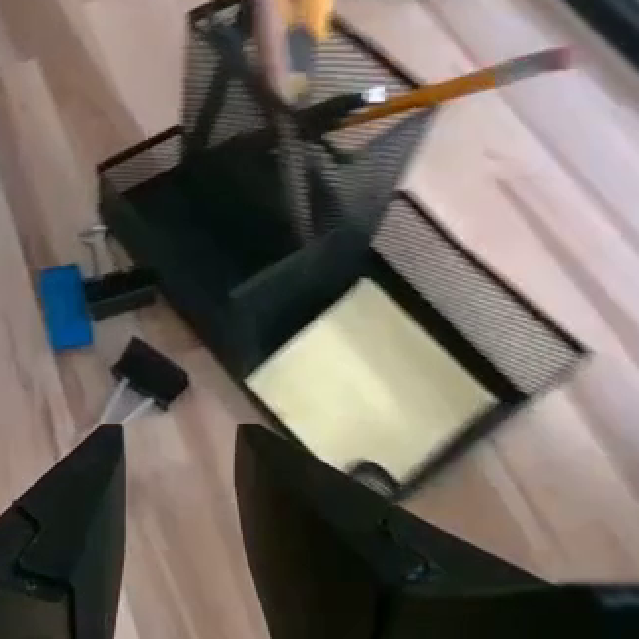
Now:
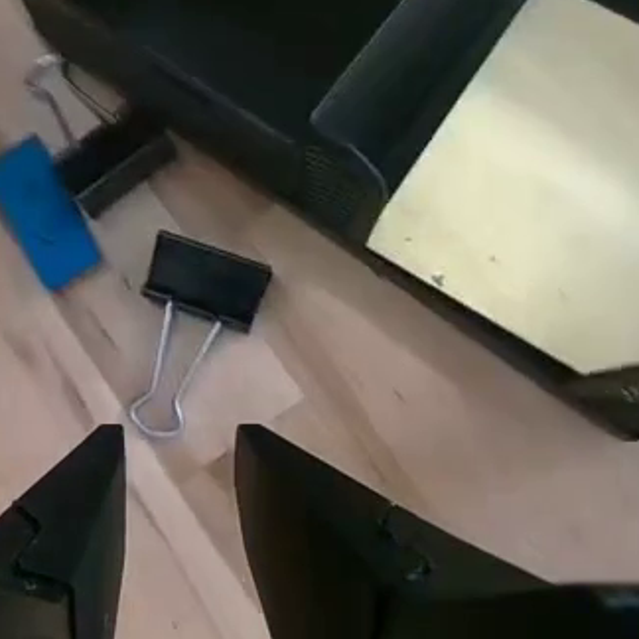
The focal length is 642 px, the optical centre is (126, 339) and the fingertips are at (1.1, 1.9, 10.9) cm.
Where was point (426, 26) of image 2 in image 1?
[302, 274]
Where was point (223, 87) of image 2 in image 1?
[192, 275]
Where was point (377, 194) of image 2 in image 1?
[253, 343]
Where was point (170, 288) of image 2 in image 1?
[129, 371]
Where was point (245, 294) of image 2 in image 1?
[172, 387]
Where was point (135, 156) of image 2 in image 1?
[131, 293]
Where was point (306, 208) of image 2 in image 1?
[218, 352]
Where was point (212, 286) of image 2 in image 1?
[154, 376]
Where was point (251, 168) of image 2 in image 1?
[194, 320]
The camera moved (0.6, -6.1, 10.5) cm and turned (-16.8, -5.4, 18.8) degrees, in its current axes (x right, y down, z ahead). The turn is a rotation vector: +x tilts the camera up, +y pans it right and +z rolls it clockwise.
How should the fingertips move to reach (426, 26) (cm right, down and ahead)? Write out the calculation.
In image 1: (302, 274)
Lens distortion: small
Corrected for the turn = (302, 274) rotated by (16.8, 5.4, -18.8) degrees = (320, -3)
Parallax in x = 320 − 426 = -106 px
Pixels from centre = 320 − 126 = 194 px
Depth = (focal length × move right − pixels from centre × move ahead) ÷ parallax = (642 × 0.6 − 194 × 10.5) ÷ (-106) = (385.2 − 2037) ÷ (-106) = -1651.8 ÷ (-106) = 15.6 cm
Right of the camera ≈ 7.4 cm
Down from the camera ≈ -7.8 cm
From the fingertips = (right, down, depth) − fingertips = (7.4, -7.8, 15.6) − (1.1, 1.9, 10.9) = (6.3, -9.7, 4.7) cm
If I closed now, would that point be between the fingertips? no
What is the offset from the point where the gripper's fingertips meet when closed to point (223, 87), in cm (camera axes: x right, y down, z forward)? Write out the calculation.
In image 1: (192, 275)
Lens distortion: small
Corrected for the turn = (192, 275) rotated by (16.8, 5.4, -18.8) degrees = (202, 43)
Parallax in y = 43 − 87 = -44 px
Pixels from centre = 43 − 339 = -296 px
Depth = (focal length × move down − pixels from centre × move ahead) ÷ parallax = (642 × (-6.1) − (-296) × 10.5) ÷ (-44) = (-3916.2 − (-3108)) ÷ (-44) = -808.2 ÷ (-44) = 18.4 cm
Right of the camera = (x − centre x) × depth ÷ focal length = (223 − 126) × 18.4 ÷ 642 = 2.8 cm
Down from the camera = (y − centre y) × depth ÷ focal length = (87 − 339) × 18.4 ÷ 642 = -7.2 cm
From the fingertips = (right, down, depth) − fingertips = (2.8, -7.2, 18.4) − (1.1, 1.9, 10.9) = (1.7, -9.1, 7.5) cm
If I closed now, would that point be between the fingertips? no
